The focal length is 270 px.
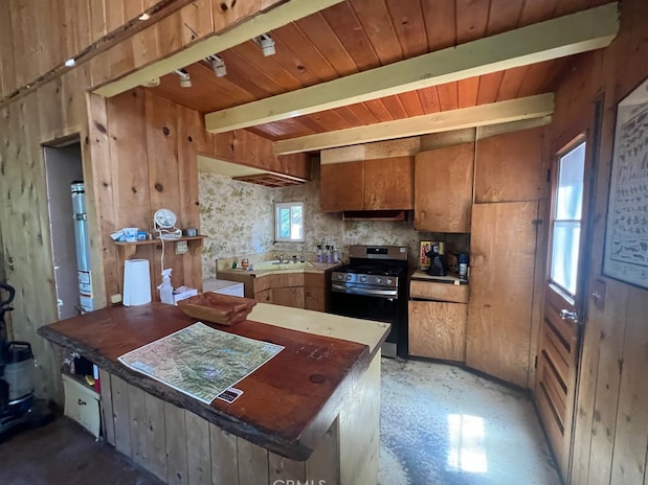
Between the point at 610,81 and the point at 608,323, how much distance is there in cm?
105

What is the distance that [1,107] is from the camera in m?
1.98

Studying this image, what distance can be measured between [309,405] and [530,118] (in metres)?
2.60

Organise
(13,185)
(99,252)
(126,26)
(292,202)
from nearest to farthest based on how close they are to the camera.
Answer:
(126,26)
(99,252)
(13,185)
(292,202)

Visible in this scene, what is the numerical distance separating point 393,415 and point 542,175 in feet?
7.14

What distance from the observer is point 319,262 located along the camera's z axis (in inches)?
149

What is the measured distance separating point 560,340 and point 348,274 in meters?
1.85

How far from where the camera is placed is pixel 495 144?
2287 millimetres

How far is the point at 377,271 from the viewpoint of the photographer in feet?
9.87

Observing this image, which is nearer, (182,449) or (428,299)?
(182,449)

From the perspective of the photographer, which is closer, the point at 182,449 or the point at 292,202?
the point at 182,449

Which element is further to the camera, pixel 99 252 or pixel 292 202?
pixel 292 202

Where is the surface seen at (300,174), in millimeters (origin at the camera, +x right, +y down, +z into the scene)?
(-301, -894, 3504)

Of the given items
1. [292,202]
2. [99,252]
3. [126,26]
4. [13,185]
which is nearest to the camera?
[126,26]

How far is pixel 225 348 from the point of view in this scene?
3.26 ft

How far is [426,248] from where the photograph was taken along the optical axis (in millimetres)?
3046

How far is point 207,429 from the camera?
47.2 inches

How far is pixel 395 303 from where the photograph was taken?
111 inches

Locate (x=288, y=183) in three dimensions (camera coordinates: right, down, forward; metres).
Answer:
(-0.50, -0.84, 3.80)

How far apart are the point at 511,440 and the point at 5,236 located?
412cm

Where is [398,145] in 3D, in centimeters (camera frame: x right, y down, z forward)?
(81, -106, 295)

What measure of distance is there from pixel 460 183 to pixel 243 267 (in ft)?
8.83

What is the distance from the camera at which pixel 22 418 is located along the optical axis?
1887mm
